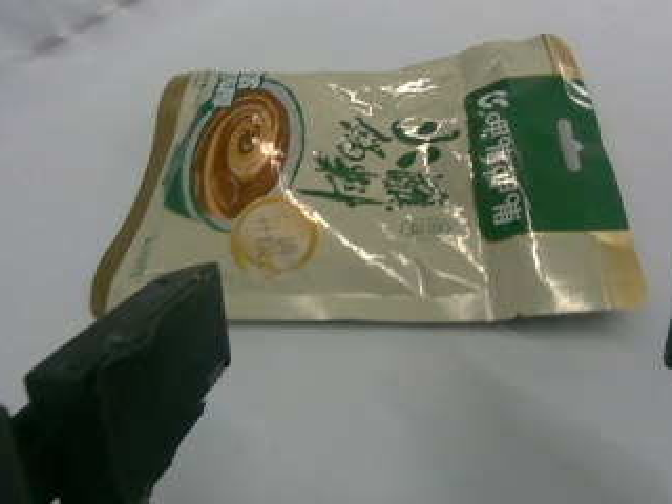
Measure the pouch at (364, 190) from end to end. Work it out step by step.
Physical size ~ 17.3 cm
Endpoints: (131, 211), (612, 169)
Apparent size = sqrt((612 - 131)**2 + (211 - 169)**2) = 483 px
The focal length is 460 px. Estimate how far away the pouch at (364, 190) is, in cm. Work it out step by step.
Distance = focal length * physical size / apparent size = 460 * 17.3 / 483 = 16.5 cm
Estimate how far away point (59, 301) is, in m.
0.157
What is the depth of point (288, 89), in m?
0.182
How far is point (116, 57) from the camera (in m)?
0.229
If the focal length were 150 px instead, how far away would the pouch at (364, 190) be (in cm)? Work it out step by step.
Distance = focal length * physical size / apparent size = 150 * 17.3 / 483 = 5.4 cm
